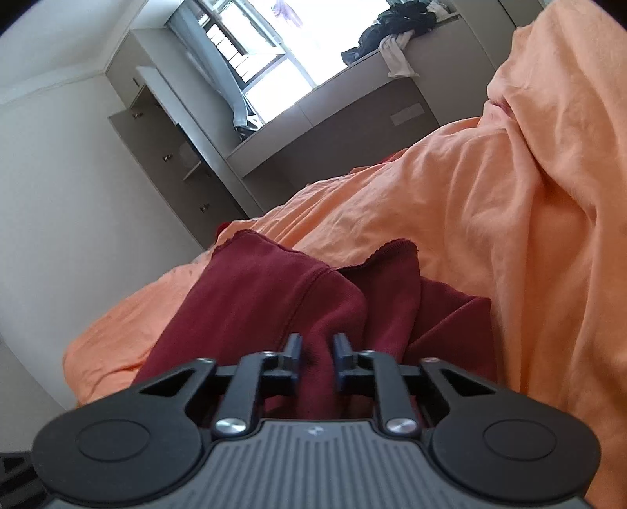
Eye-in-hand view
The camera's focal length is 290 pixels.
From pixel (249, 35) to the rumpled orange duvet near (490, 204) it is 2.40 meters.
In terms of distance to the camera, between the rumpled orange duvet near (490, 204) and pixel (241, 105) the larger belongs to pixel (241, 105).
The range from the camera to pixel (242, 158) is 1.93 meters.
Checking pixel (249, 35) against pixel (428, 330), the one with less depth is pixel (428, 330).
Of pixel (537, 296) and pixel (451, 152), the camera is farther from pixel (451, 152).
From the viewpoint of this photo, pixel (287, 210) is 0.67 meters away.
